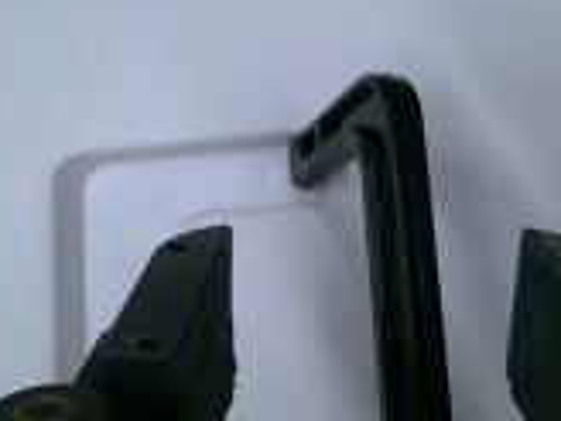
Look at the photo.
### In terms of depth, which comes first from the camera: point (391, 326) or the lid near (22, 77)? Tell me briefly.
Checking point (391, 326) against the lid near (22, 77), the one with less depth is point (391, 326).

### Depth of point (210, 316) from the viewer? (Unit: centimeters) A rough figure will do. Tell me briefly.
In this image, the depth of point (210, 316) is roughly 9 centimeters.

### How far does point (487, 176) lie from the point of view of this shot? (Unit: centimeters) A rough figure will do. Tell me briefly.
The distance from the camera to point (487, 176) is 15 centimeters.

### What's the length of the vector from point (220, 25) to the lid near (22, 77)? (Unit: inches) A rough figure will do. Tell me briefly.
Measured point to point, point (220, 25) and the lid near (22, 77) are 2 inches apart.

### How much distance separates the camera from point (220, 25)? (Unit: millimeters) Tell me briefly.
The distance from the camera to point (220, 25) is 164 millimeters.

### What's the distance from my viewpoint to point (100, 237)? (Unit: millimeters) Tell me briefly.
Point (100, 237) appears at a camera distance of 163 millimeters.

